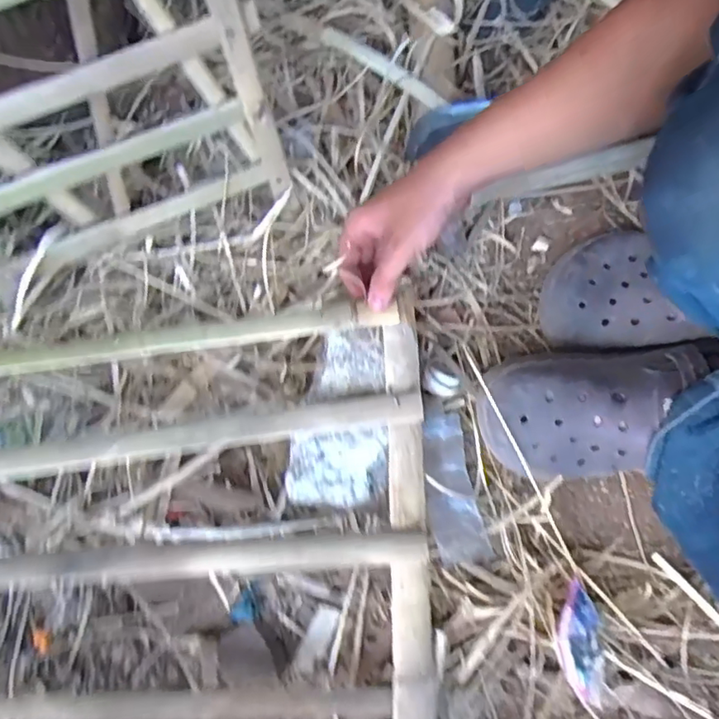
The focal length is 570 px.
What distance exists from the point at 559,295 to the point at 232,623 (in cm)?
40.8

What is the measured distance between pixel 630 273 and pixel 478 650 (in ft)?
1.16

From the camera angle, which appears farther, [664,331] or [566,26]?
[566,26]

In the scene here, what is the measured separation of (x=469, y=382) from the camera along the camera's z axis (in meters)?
0.53

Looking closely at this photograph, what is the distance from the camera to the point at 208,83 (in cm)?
42.4

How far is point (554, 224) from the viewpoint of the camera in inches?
22.96

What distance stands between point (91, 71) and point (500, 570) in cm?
49.9

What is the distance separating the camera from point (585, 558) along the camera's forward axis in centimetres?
50.7

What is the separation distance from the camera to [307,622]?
0.49 meters

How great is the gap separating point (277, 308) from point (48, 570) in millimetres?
273

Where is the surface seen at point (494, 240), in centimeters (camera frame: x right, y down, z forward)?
(13.5, -11.8, 57.3)

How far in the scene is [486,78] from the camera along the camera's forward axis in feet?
1.95

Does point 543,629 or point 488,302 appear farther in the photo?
point 488,302

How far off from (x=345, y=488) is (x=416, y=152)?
0.31 m

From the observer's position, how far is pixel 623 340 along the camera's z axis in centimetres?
52.0

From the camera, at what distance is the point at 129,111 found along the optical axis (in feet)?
1.72

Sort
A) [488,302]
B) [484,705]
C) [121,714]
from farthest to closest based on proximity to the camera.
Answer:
1. [488,302]
2. [484,705]
3. [121,714]

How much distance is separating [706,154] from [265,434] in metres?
0.34

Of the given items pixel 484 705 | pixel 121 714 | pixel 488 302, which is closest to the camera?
pixel 121 714

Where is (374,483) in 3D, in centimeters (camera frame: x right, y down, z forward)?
(1.3, 10.2, 47.5)

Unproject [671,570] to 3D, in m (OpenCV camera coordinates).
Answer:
(0.271, 0.184, 0.499)

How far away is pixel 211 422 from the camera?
1.473ft

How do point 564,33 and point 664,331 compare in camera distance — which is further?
point 564,33
